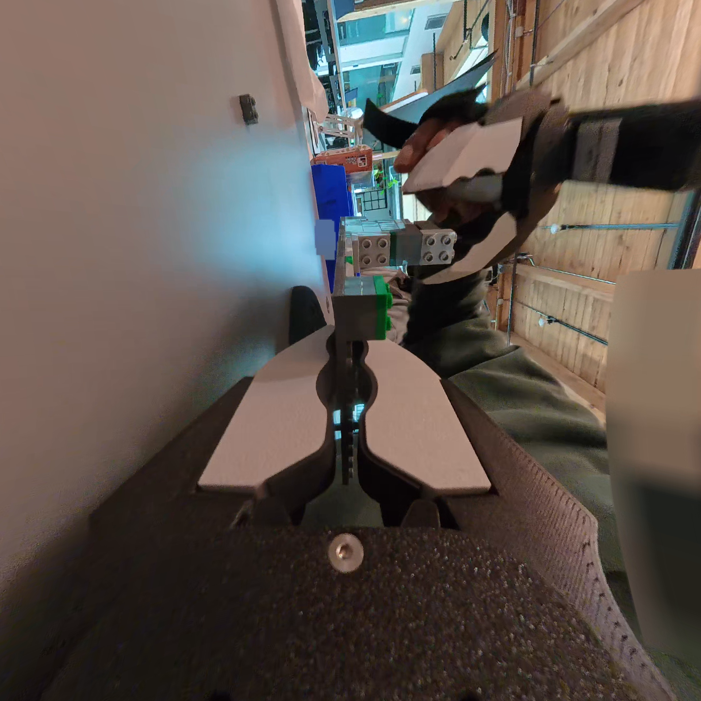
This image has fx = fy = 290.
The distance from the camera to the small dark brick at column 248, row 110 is 0.222m.
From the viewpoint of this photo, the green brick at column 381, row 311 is 0.091m away.
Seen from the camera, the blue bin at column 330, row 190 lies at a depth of 0.647m.
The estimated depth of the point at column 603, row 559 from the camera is 0.190m.
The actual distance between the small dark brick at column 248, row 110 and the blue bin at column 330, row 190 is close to 0.460m.
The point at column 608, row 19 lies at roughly 2.792m from the camera.
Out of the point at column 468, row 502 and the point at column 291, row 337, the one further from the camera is the point at column 291, row 337.
